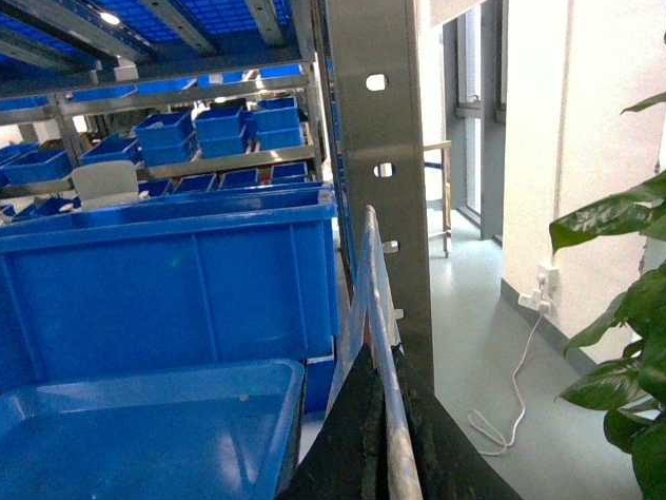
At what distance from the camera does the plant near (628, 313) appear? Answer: Approximately 84.3 cm
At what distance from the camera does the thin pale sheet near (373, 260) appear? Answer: Approximately 12.7 cm
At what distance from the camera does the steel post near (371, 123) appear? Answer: Approximately 25.3 cm
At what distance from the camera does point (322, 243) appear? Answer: Approximately 44.5 cm
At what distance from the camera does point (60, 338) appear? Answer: Approximately 45.4 cm
